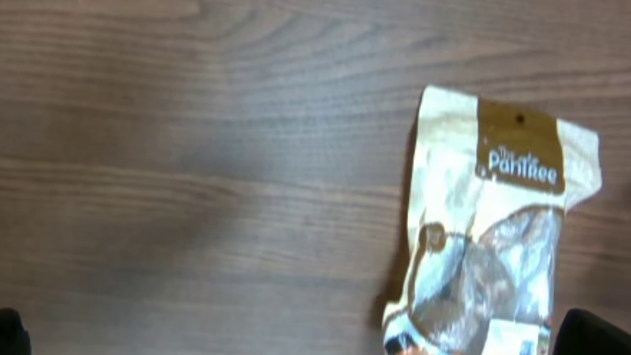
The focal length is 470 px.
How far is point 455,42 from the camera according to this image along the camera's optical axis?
1.196ft

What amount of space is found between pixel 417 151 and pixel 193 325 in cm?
21.2

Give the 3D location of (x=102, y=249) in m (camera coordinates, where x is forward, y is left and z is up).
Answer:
(0.321, 0.154, -0.052)

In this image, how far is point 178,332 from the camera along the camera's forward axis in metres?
0.339

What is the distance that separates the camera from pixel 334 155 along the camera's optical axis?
352 millimetres

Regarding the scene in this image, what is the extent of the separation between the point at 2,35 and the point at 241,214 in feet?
0.676

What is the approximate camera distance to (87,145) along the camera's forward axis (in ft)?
1.022

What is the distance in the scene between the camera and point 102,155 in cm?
31.4

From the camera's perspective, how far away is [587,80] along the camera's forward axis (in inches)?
15.45

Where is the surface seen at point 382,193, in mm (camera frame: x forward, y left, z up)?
(364, -50, -13)

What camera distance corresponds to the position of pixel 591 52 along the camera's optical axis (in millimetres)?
391

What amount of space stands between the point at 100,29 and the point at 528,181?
0.325m

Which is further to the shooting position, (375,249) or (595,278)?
(595,278)

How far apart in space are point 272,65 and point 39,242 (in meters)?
0.210

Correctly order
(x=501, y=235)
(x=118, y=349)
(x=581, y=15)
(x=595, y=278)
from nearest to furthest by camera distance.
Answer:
(x=118, y=349) < (x=501, y=235) < (x=581, y=15) < (x=595, y=278)

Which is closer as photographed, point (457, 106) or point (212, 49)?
point (212, 49)

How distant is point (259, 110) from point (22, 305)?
0.222 m

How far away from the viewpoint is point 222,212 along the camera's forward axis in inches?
13.29

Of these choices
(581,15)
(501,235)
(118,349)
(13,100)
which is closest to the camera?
(13,100)

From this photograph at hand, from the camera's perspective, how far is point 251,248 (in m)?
0.345

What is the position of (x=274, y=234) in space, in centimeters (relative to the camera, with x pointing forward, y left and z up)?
(34.8, 3.2, -4.2)

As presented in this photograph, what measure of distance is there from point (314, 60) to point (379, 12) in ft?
0.201

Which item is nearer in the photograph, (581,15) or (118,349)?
(118,349)
